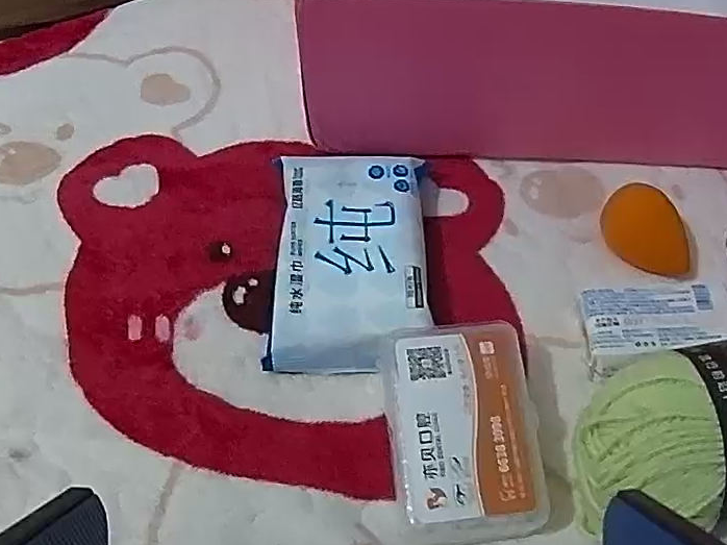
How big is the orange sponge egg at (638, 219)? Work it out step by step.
Actual span ≈ 5.2 cm
Edges: (622, 185), (666, 278)
Span in the image = √((666 − 622)² + (278 − 185)²) = 103 px
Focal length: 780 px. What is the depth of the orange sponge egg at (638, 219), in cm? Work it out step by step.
Distance from the camera = focal length × actual span / span in the image = 780 × 5.2 / 103 = 39.4 cm
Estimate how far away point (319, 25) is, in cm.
35.0
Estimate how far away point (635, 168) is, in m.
0.420
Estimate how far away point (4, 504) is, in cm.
32.0
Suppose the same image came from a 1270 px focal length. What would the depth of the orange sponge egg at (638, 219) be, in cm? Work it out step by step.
Distance from the camera = focal length × actual span / span in the image = 1270 × 5.2 / 103 = 64.1 cm
